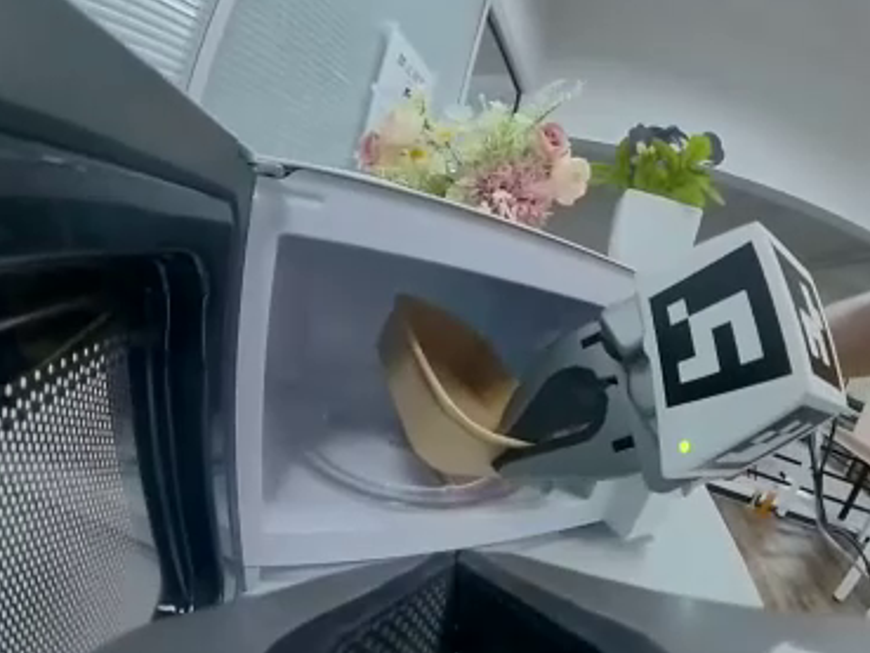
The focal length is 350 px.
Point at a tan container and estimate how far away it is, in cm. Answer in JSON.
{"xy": [435, 409], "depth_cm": 22.4}
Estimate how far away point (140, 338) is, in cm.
8.8
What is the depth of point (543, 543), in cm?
31.5
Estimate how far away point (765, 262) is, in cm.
9.8
